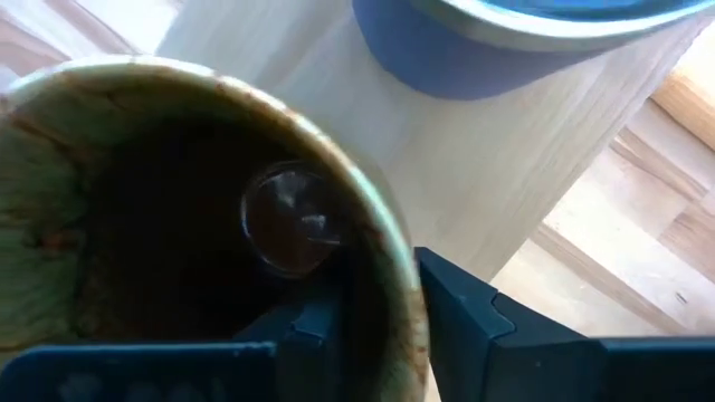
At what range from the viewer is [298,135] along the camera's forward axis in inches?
2.58

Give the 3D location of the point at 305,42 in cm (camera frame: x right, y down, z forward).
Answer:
(-2.3, -7.2, 16.6)

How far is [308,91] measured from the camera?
0.551 feet

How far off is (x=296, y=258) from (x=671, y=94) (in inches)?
12.19

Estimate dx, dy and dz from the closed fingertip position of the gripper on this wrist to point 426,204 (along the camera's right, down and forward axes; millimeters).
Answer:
(22, -17, 61)

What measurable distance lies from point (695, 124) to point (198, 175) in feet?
1.19

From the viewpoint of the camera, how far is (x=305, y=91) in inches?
6.62

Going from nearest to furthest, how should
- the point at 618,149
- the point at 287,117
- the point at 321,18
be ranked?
the point at 287,117 < the point at 321,18 < the point at 618,149

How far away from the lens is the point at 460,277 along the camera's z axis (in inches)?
3.30

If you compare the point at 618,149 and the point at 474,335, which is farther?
the point at 618,149

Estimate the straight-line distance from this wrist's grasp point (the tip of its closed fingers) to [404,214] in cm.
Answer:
6.4

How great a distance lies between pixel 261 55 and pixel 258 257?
93mm

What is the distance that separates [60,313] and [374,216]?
0.10m

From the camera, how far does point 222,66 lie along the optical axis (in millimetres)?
171

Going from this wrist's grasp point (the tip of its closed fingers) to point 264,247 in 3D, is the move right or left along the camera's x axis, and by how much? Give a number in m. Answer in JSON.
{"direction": "left", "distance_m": 0.051}

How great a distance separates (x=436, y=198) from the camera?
0.17m

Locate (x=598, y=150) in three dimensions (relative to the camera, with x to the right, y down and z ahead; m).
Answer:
(0.110, -0.023, 0.164)

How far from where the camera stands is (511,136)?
16.4 cm

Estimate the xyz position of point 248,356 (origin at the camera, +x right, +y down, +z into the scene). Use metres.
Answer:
(-0.010, 0.015, 0.034)

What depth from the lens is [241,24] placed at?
0.550ft

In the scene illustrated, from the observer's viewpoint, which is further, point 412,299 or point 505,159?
point 505,159

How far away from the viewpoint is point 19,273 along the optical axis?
9.1cm

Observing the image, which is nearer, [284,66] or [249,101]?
[249,101]

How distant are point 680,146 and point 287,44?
32.7 centimetres

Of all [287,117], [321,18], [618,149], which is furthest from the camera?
[618,149]

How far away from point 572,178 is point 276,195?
0.13m

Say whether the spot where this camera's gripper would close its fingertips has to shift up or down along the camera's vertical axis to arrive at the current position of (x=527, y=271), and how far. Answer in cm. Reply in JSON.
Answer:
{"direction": "down", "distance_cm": 4.4}
